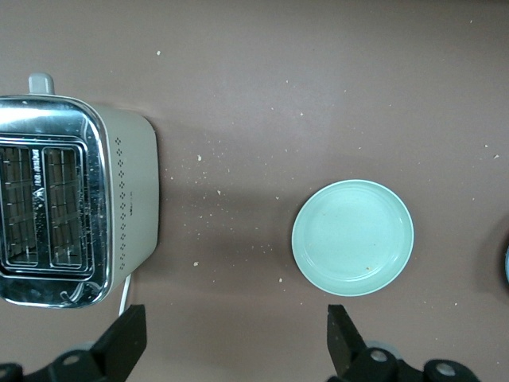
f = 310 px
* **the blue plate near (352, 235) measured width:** 199 mm
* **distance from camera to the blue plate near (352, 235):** 520 mm
